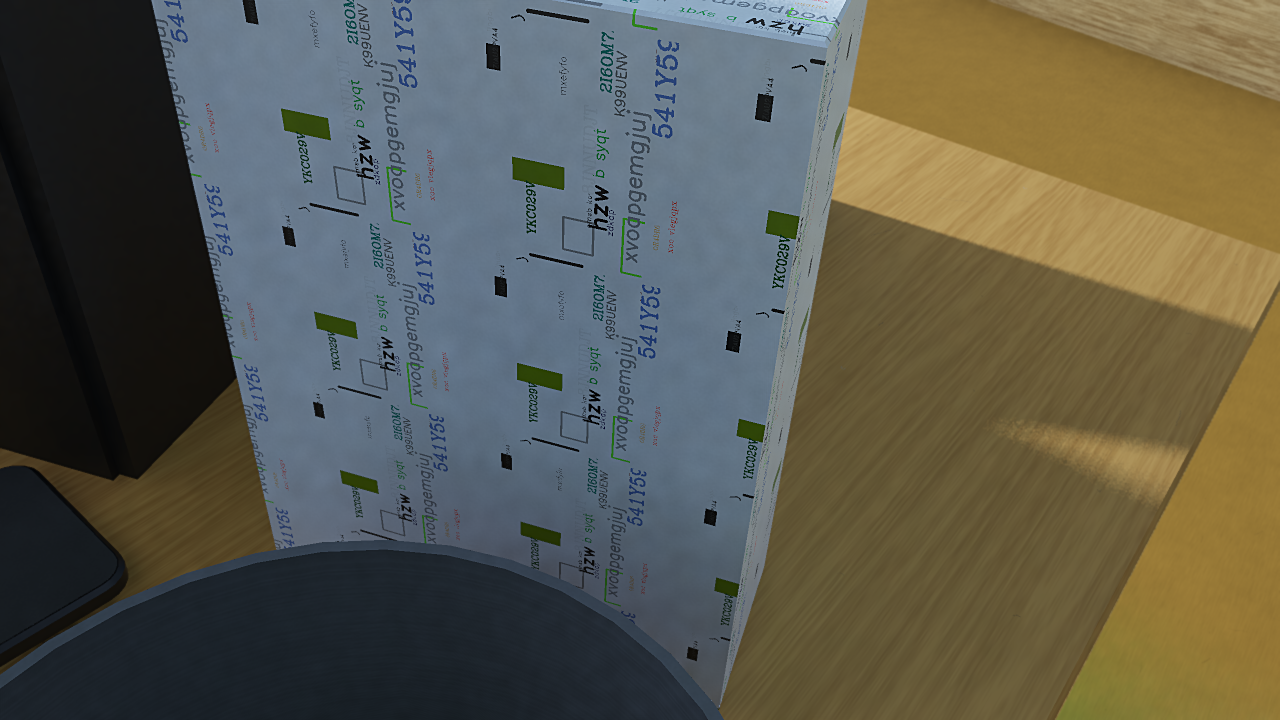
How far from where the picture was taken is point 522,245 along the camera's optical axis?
253 mm

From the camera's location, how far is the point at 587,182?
0.24 m

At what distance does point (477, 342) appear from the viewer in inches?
10.83

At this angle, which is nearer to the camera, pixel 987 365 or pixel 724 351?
pixel 724 351

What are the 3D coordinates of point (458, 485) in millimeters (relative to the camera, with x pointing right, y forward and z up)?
(-51, 310, -35)

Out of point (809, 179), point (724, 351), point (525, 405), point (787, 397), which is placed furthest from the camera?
point (787, 397)

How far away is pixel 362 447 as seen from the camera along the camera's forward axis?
1.028 ft

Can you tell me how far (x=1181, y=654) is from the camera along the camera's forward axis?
140.4 cm

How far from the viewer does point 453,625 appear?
0.875 ft

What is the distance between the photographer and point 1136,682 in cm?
136.6

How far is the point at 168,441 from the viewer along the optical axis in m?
0.41

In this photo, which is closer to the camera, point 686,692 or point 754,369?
point 686,692

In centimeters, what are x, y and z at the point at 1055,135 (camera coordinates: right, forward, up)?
(97.4, 257.1, 52.6)

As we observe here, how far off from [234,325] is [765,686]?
19.1 centimetres

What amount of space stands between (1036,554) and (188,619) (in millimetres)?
282

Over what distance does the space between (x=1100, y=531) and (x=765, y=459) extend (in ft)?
0.60

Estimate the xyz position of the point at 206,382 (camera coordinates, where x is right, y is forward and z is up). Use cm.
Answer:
(-16.8, 42.4, -0.9)

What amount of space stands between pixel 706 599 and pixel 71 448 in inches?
9.45

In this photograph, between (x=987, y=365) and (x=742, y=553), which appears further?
(x=987, y=365)

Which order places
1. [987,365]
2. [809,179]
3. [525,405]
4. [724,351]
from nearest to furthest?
1. [809,179]
2. [724,351]
3. [525,405]
4. [987,365]

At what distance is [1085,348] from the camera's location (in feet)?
1.60

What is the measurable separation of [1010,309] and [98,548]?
39.1cm

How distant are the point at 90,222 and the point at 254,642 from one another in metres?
0.16
